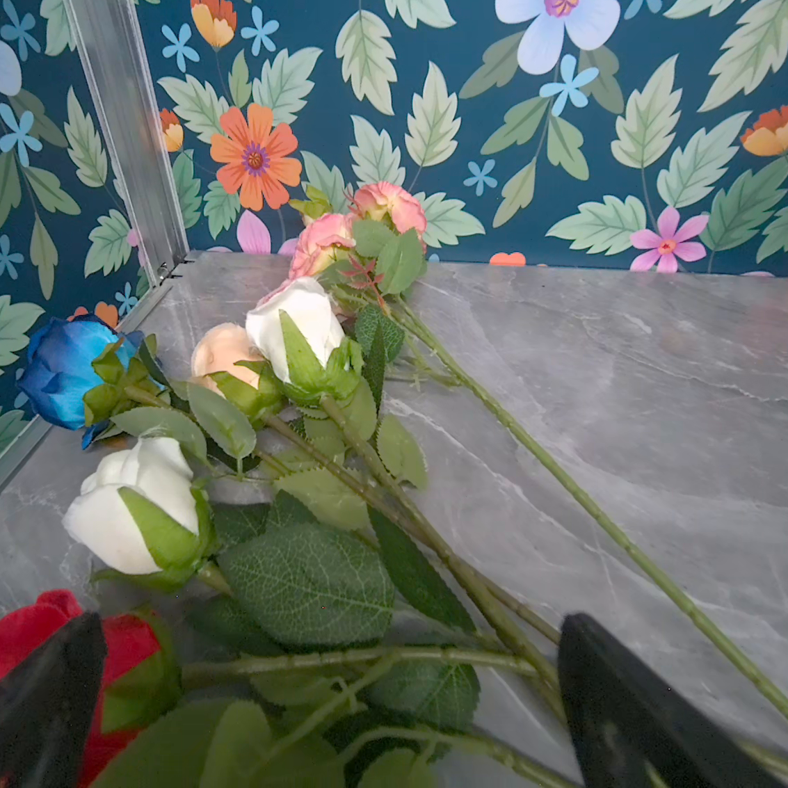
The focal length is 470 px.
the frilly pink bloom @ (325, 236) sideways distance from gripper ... 0.01 m left.
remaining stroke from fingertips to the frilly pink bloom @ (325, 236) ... 0.29 m.
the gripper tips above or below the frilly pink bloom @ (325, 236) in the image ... Below.
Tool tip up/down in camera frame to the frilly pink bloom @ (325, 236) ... Up.
